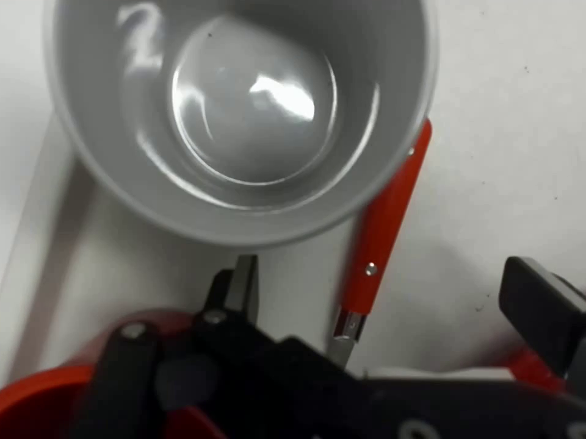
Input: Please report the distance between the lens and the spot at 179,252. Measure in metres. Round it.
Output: About 0.20 meters.
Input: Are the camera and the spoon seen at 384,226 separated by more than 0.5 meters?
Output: no
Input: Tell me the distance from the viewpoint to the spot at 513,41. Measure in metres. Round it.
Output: The spot at 513,41 sits about 0.19 meters away.
